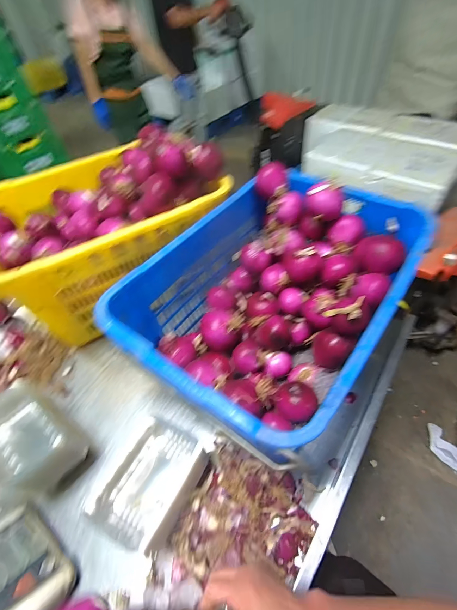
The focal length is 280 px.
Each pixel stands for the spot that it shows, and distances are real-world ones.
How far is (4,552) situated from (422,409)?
158.4 cm

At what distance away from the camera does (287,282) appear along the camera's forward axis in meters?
0.658

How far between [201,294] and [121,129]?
202.8cm

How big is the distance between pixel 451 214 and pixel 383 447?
103.7 cm

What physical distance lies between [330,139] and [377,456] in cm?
232.7

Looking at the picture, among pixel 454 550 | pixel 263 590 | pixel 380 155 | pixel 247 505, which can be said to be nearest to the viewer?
pixel 263 590

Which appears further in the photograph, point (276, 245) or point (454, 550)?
point (454, 550)

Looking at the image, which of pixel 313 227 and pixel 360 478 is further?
pixel 360 478

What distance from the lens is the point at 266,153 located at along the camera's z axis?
2372mm

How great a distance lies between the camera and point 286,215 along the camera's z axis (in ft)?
2.232

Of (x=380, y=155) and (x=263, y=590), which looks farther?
(x=380, y=155)

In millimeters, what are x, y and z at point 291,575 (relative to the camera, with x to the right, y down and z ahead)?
(107, 457, 424)

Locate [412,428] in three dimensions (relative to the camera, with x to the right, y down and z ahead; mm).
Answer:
(898, 602, 1248)

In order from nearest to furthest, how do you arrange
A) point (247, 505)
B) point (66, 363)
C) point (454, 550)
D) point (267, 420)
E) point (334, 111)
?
point (247, 505) < point (267, 420) < point (66, 363) < point (454, 550) < point (334, 111)

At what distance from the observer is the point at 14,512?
1.692ft

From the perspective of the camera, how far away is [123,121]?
7.192 ft

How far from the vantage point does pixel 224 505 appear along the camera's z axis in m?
0.456

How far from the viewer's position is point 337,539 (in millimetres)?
1000

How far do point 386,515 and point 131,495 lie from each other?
3.786 feet

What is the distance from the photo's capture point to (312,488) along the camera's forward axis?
0.498 metres

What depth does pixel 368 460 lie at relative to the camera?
119.0cm

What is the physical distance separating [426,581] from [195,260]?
142.0 centimetres

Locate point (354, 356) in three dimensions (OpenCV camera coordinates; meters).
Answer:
(0.180, 0.075, 0.377)
